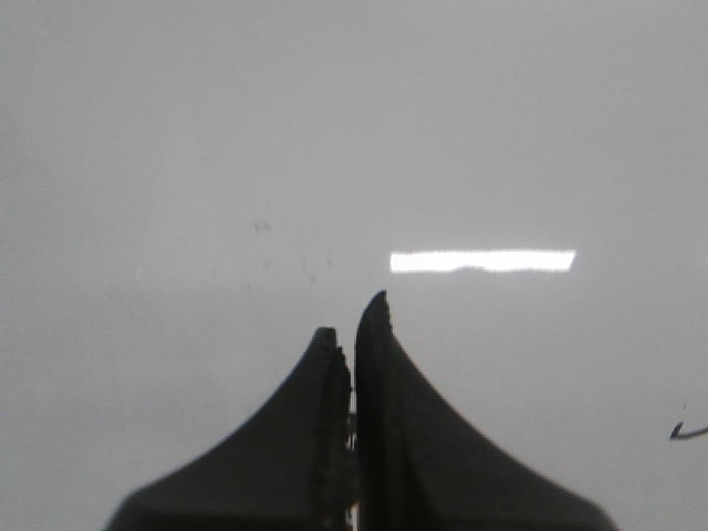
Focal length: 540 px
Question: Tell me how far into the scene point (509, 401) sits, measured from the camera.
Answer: approximately 12.6 inches

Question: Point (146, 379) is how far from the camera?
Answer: approximately 12.6 inches

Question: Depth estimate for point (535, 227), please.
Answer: approximately 12.8 inches

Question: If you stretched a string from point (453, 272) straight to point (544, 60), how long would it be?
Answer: approximately 5.5 inches

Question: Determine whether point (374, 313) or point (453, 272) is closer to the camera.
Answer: point (374, 313)

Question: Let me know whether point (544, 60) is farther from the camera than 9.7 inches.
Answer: yep

